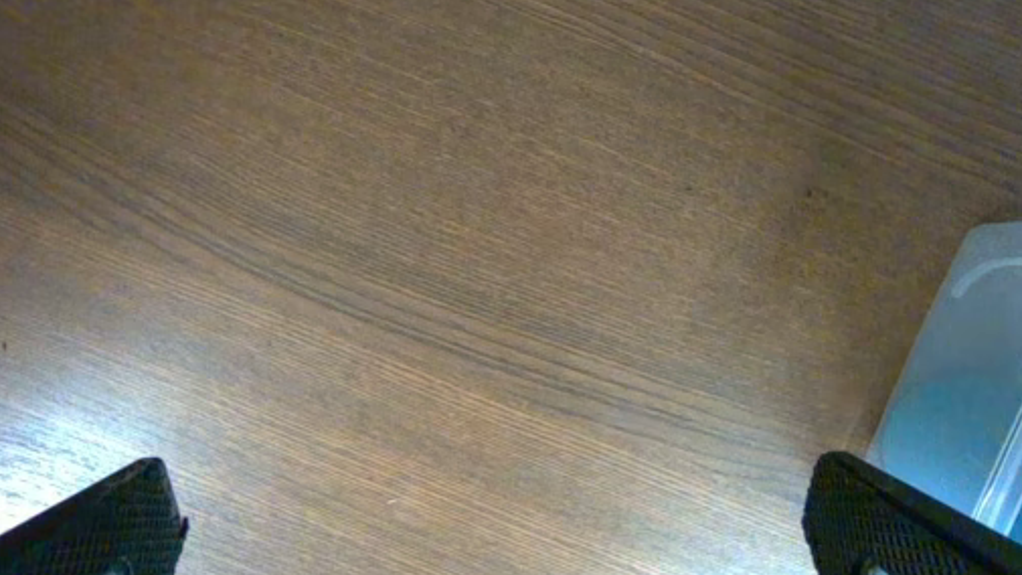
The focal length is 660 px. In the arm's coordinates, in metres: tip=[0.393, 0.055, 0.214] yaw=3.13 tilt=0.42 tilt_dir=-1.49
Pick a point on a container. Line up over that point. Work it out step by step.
Container: pixel (1012, 426)
Going straight down, the gripper lands at: (514, 310)
Offset right in the image ~ 0.162 m
Offset up in the image ~ -0.023 m
Image right, in the arm's axes = (cos(yaw), sin(yaw)) = (cos(3.13), sin(3.13)) = (-1.000, 0.012)
Image up, in the arm's axes = (-sin(yaw), cos(yaw)) = (-0.012, -1.000)
Move = offset right * image right + offset up * image up = 0.162 * (-1.000, 0.012) + (-0.023) * (-0.012, -1.000) = (-0.162, 0.025) m
Goal = tip + move = (0.393, 0.055) + (-0.162, 0.025) = (0.231, 0.080) m
Length of the move = sqrt((-0.162)**2 + 0.025**2) = 0.164 m
Already lined up (within 0.02 m)? 0.164 >= 0.02, so no
